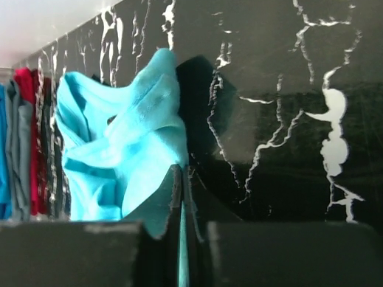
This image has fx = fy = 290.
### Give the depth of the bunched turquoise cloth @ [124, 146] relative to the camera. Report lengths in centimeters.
16 cm

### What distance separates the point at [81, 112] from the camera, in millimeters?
253 mm

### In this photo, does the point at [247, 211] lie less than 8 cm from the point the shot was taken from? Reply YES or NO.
NO

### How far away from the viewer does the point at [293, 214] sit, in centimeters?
11 cm

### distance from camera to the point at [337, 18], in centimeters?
9 cm

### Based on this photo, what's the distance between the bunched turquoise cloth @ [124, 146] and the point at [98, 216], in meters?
0.06 m

